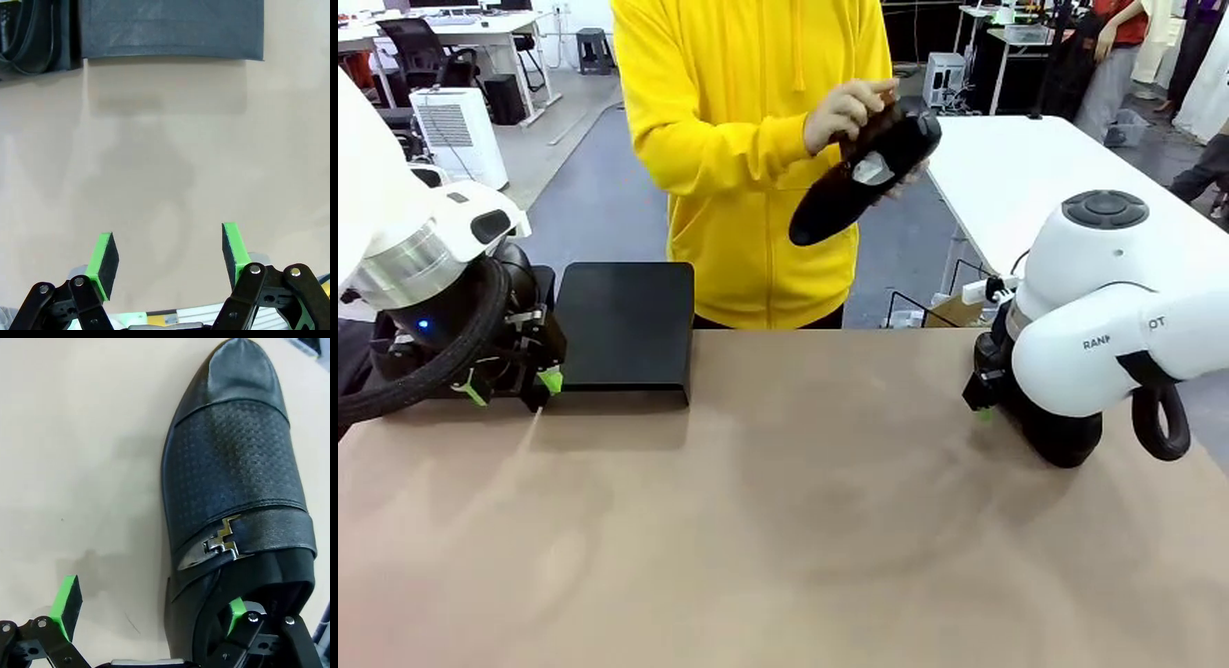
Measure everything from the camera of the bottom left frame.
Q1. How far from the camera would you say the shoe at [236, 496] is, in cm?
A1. I'd estimate 13.4 centimetres.

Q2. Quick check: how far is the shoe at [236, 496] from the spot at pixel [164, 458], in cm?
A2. Somewhere around 6.5 centimetres.

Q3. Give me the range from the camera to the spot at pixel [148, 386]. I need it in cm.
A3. Roughly 17.5 centimetres.

